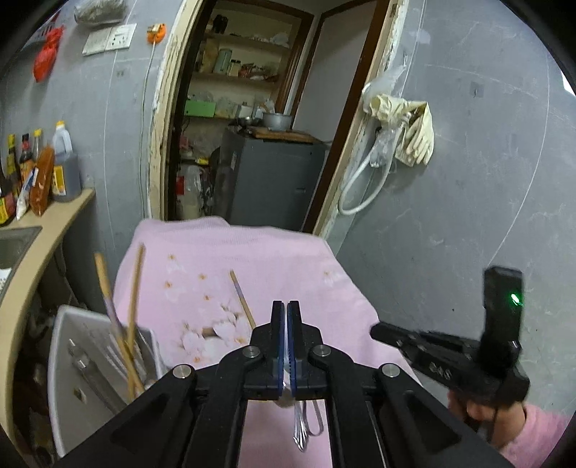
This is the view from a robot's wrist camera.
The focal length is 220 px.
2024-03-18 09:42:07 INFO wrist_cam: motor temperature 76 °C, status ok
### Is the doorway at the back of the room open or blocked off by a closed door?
The doorway is open, and you can see shelves through it.

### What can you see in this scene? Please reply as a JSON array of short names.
["table with pink cloth", "white container with utensils", "wooden stick", "black gripper", "white gloves", "bottles", "counter", "sink", "dark grey cabinet", "metal pot", "shelves", "wall socket"]

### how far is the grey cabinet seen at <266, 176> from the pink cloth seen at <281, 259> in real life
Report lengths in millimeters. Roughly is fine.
751

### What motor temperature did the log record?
76 °C

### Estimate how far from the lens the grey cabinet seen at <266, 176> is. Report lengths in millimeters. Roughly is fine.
1106

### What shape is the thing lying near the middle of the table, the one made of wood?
It is long, thin and straight, like a stick.

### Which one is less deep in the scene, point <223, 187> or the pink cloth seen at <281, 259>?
pink cloth seen at <281, 259>

